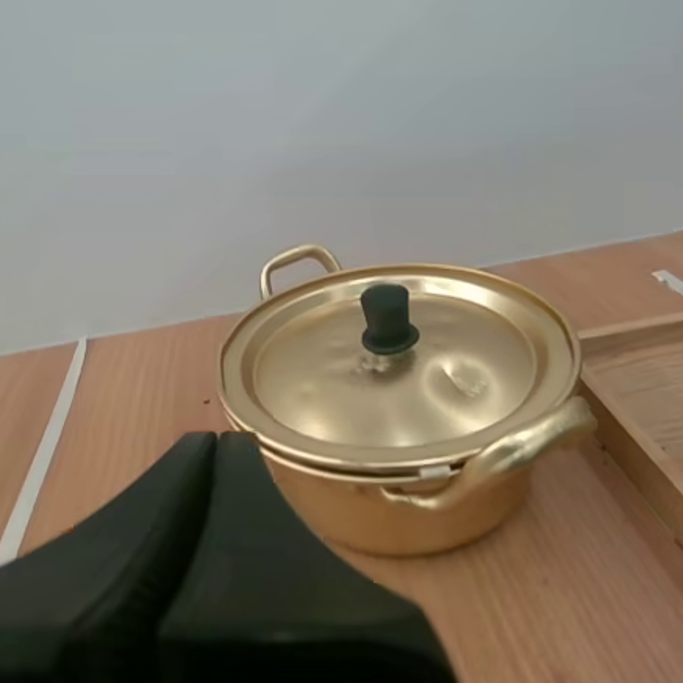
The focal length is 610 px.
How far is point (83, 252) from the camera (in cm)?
47.4
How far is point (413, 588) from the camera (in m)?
0.26
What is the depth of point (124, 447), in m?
0.38
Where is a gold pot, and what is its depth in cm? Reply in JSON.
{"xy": [399, 419], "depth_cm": 25.0}
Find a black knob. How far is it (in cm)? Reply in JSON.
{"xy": [386, 319], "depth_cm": 27.7}
